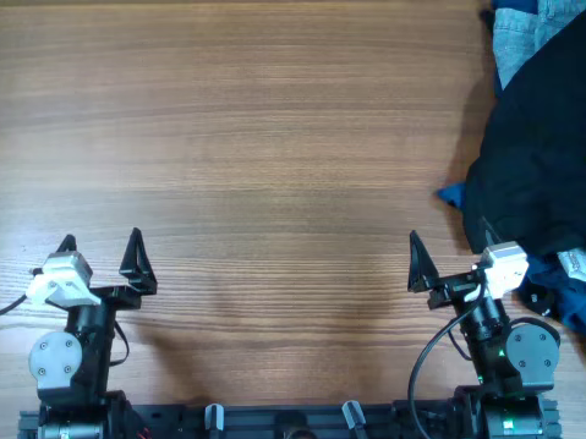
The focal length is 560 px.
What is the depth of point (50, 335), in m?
0.60
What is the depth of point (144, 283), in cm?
70.4
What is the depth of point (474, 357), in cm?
68.3
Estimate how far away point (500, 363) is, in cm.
61.7
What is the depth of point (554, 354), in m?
0.59
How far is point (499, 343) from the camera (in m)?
0.61
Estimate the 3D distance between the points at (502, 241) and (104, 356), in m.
0.52
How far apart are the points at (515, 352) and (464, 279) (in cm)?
11.8
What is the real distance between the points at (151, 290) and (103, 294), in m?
0.07
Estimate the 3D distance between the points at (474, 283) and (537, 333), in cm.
10.3
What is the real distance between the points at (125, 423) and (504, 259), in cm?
52.5
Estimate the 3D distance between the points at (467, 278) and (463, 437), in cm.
21.0
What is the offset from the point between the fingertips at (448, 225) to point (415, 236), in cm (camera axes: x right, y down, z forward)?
-4.9, 1.4, -1.9
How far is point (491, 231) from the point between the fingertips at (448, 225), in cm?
5.4
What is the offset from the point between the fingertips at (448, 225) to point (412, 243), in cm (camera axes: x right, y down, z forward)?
-5.0, 2.4, -0.8
